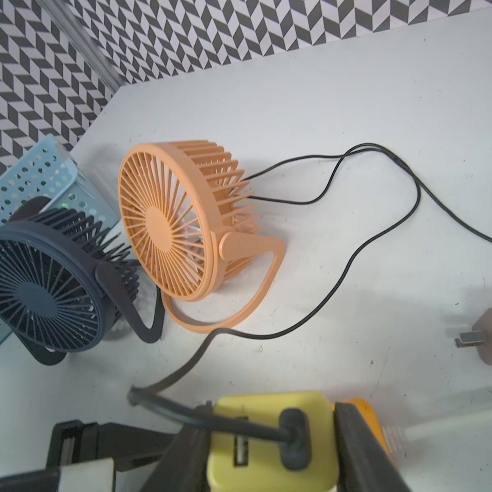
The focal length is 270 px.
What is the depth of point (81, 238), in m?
0.244
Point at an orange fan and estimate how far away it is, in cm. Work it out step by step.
Location: (179, 225)
Edge pixels: (151, 143), (247, 316)
Apparent span = sqrt((247 - 151)^2 + (316 - 143)^2) = 198 px
Physical span ≈ 16.0 cm
Depth = focal length * physical span / apparent span = 270 * 16.0 / 198 = 21.8 cm
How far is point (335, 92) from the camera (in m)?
0.375
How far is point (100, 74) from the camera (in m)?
0.636
